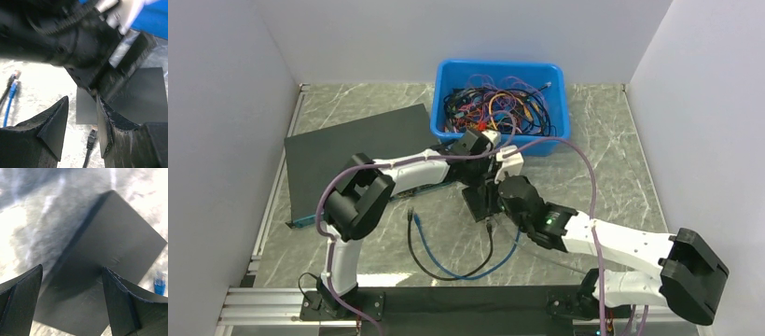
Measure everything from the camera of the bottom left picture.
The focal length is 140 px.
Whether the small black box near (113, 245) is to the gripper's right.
Yes
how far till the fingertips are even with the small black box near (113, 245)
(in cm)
~2.0 centimetres
